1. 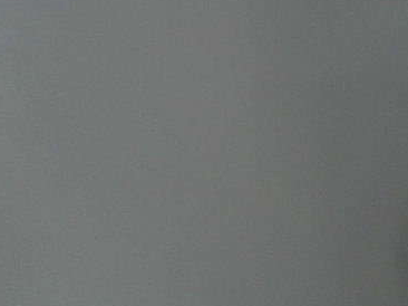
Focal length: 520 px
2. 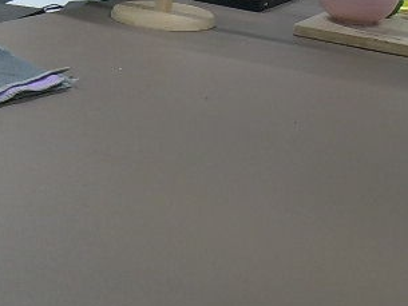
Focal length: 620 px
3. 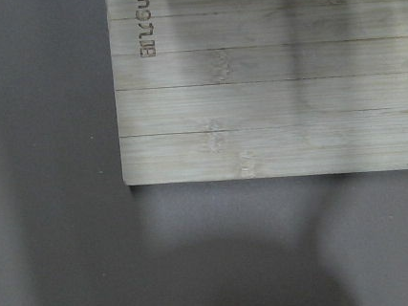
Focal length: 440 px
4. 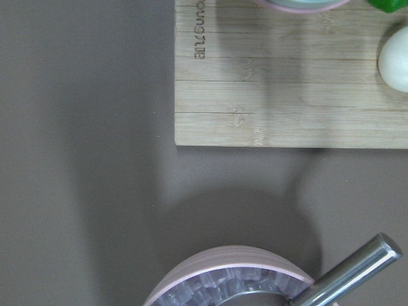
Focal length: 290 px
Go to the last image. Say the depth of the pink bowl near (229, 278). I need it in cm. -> Seen from the camera, the pink bowl near (229, 278) lies at a depth of 25.4cm.
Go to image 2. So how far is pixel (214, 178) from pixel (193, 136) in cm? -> distance from pixel (214, 178) to pixel (193, 136) is roughly 7.8cm
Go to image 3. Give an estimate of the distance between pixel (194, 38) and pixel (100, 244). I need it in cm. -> The actual distance between pixel (194, 38) and pixel (100, 244) is close to 16.2cm.
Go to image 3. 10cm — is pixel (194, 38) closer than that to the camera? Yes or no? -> No
